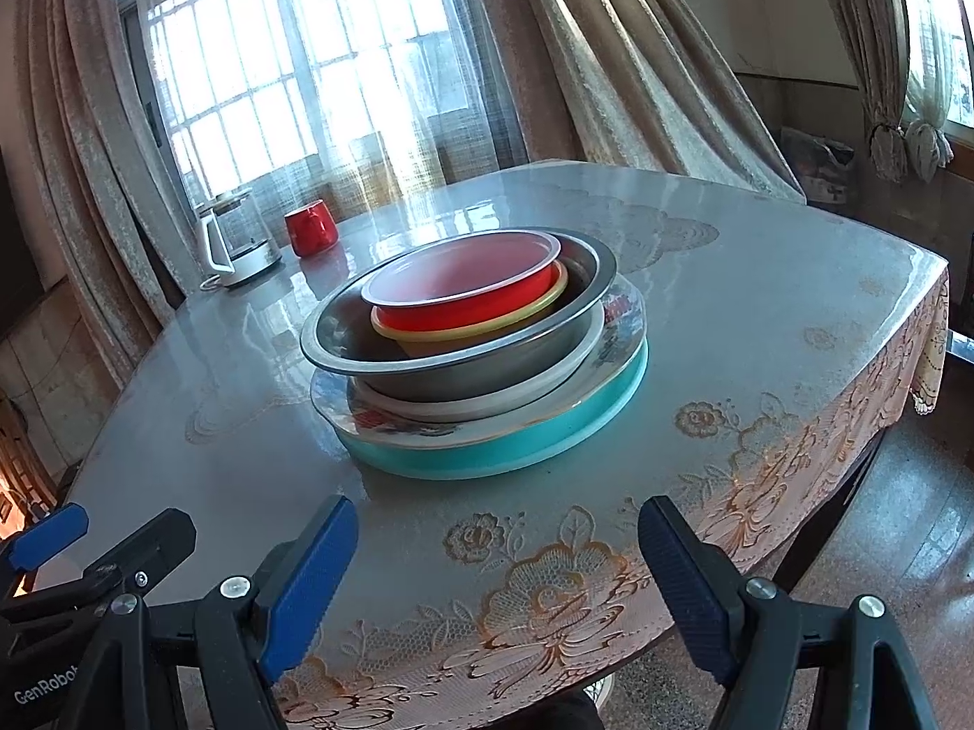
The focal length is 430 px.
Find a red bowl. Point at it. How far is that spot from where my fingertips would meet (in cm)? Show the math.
Where the fingertips would meet: pixel (500, 498), depth ≈ 12.9 cm
Red bowl: pixel (473, 310), depth ≈ 20.0 cm
Ahead = object depth - fingertip depth = 20.0 - 12.9 = 7.1 cm
Right of the fingertips ≈ -1.2 cm
Down from the fingertips ≈ -6.9 cm
Distance = √(ahead² + right² + down²) = √(7.1² + (-1.2)² + (-6.9)²) = 10.0 cm
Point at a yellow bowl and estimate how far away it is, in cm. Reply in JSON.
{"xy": [419, 344], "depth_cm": 21.2}
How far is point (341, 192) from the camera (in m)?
1.139
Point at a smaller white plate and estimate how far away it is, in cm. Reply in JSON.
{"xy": [492, 404], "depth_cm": 18.9}
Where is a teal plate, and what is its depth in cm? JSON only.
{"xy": [531, 445], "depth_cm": 18.6}
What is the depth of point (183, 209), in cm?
90.8
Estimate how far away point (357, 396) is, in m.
0.230
